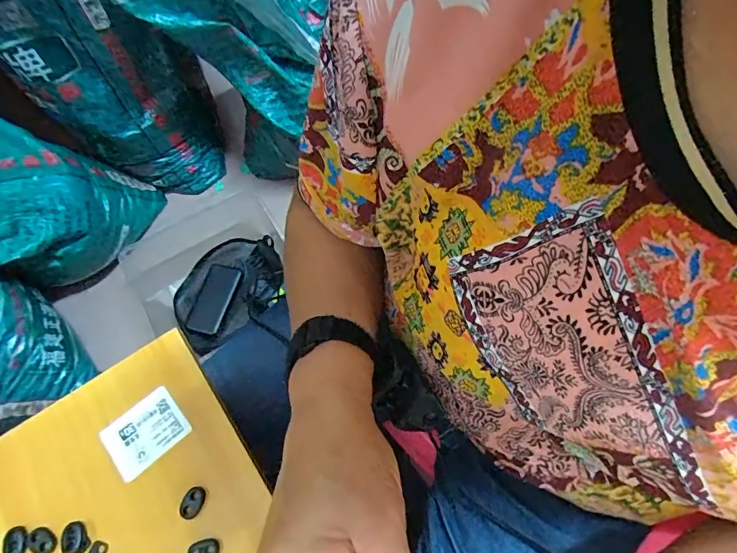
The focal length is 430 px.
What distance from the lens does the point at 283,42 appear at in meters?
0.84

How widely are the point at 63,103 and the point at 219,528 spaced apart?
84.6cm

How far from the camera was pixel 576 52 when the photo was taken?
15.2cm

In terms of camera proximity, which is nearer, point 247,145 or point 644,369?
point 644,369

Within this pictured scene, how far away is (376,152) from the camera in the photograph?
0.23 m

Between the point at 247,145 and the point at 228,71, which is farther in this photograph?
the point at 247,145

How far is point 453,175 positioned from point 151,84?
91.0 centimetres

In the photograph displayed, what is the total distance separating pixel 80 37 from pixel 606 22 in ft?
2.85

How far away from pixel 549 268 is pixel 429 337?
9.6 centimetres

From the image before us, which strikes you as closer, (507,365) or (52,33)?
(507,365)

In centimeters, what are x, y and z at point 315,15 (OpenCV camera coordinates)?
(-11.1, -55.5, 91.3)

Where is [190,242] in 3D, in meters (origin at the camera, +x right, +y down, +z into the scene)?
(-0.399, -0.076, 0.969)

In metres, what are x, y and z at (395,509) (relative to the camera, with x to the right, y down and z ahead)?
(0.012, 0.103, 0.187)

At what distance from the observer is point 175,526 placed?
0.32m

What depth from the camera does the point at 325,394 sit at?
22.4 cm

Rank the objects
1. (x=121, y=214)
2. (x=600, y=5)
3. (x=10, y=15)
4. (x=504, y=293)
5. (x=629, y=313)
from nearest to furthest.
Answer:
(x=600, y=5) < (x=629, y=313) < (x=504, y=293) < (x=10, y=15) < (x=121, y=214)

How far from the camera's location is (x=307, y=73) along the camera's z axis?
0.87 metres

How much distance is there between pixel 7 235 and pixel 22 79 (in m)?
0.27

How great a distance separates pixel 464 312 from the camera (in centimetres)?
22.5

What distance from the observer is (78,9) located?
697mm

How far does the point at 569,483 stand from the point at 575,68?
0.25 meters

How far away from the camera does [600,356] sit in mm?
195

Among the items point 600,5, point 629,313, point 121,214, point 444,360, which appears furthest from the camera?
point 121,214
